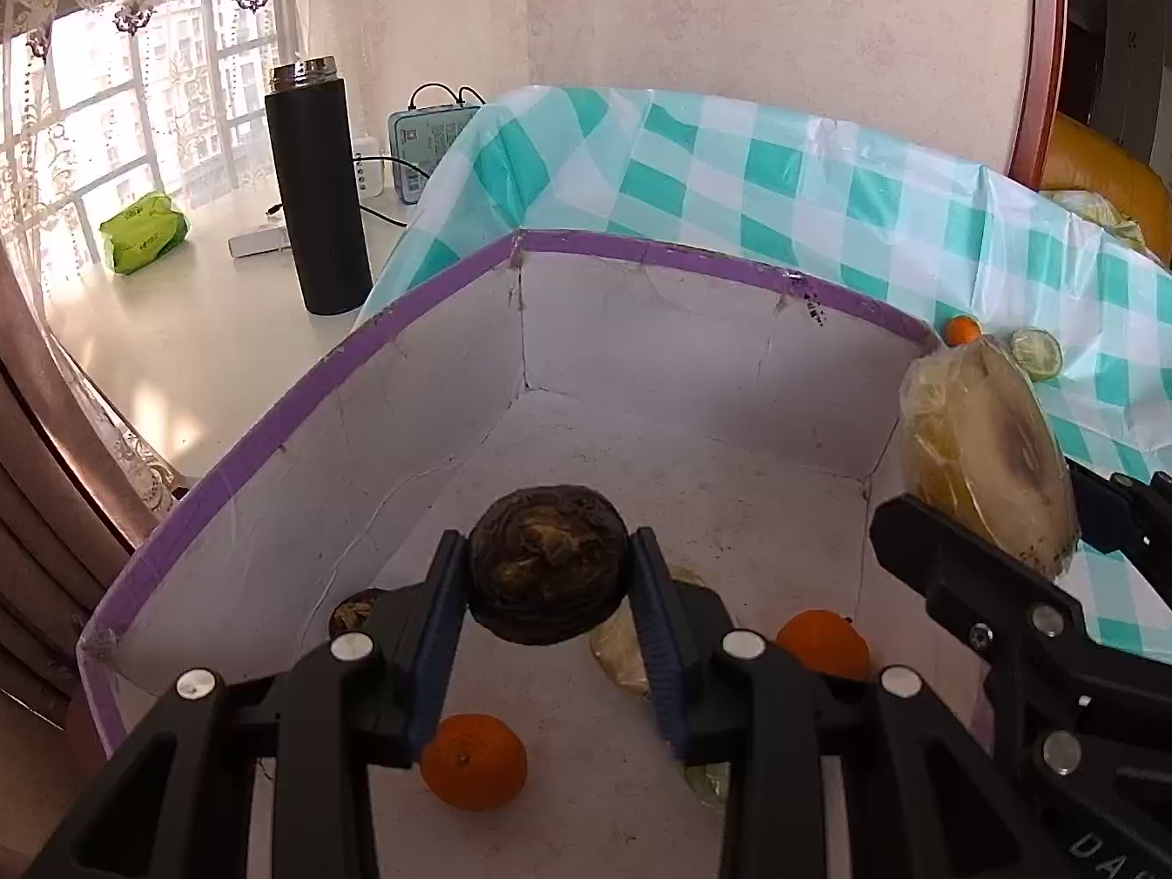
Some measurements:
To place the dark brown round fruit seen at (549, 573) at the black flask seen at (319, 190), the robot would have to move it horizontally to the left in the image.
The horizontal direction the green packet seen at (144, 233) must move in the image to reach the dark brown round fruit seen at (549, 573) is right.
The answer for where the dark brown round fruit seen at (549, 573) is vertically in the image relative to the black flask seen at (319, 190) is down.
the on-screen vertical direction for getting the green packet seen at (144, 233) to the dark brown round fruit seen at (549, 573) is down
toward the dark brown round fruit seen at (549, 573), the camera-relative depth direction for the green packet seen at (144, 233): closer
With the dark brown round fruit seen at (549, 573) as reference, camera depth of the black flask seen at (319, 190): farther.
